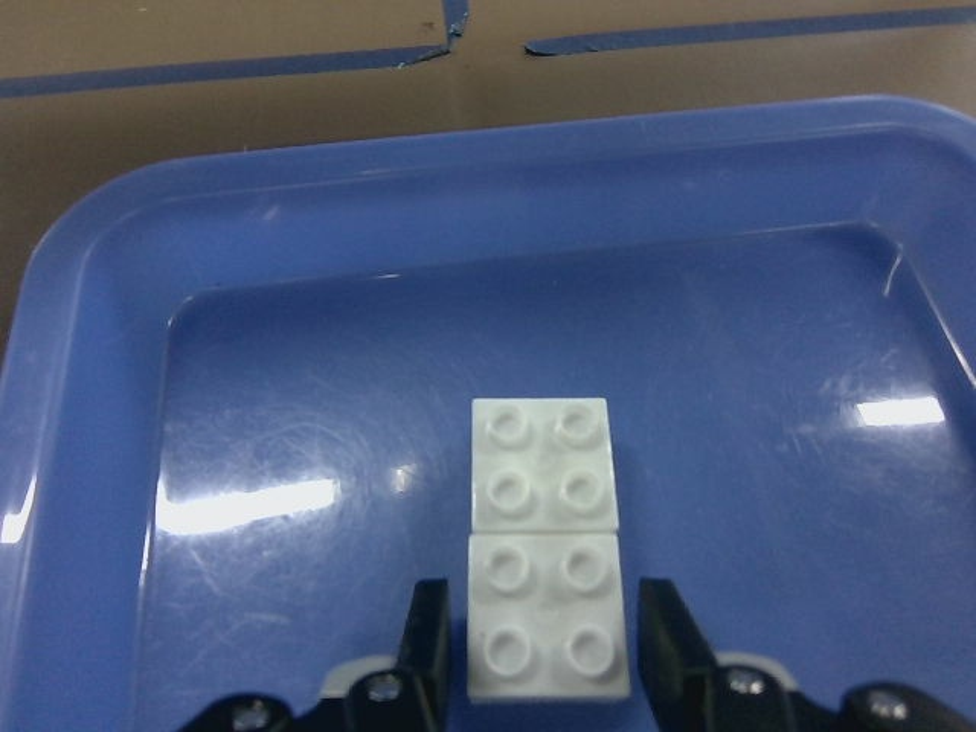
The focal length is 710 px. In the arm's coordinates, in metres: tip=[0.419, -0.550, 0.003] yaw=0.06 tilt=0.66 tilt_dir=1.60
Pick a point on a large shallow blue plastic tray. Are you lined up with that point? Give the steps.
Large shallow blue plastic tray: at (92, 382)
Going straight down, the gripper lands at: (543, 621)
Offset right in the image ≈ -0.108 m
Offset up in the image ≈ 0.054 m
Image right, in the arm's axes = (cos(yaw), sin(yaw)) = (cos(0.06), sin(0.06)) = (0.998, 0.060)
Image up, in the arm's axes = (-sin(yaw), cos(yaw)) = (-0.060, 0.998)
Move = offset right · image right + offset up · image up = -0.108 · (0.998, 0.060) + 0.054 · (-0.060, 0.998) = (-0.111, 0.047) m
Goal = tip + move = (0.419, -0.550) + (-0.111, 0.047) = (0.308, -0.503) m
Distance to move = √((-0.111)² + 0.047²) = 0.121 m
Lined up (within 0.02 m)? 0.121 ≥ 0.02, so no
